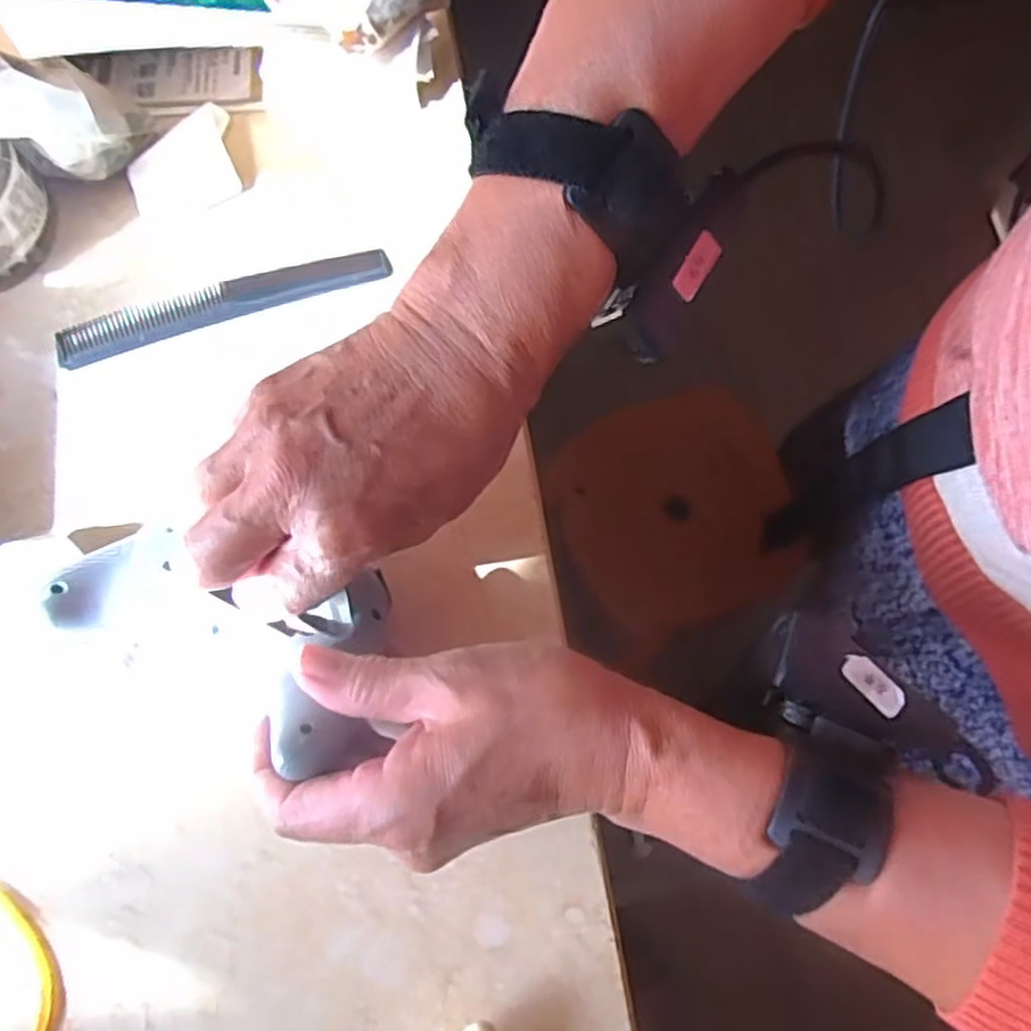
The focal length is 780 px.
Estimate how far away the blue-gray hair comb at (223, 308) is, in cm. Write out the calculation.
Endpoints: (56, 353), (386, 255)
Actual span ≈ 17.7 cm
Span in the image = √((386 − 56)² + (353 − 255)²) = 344 px
Depth = focal length × actual span ÷ span in the image = 780 × 17.7 ÷ 344 = 40.1 cm
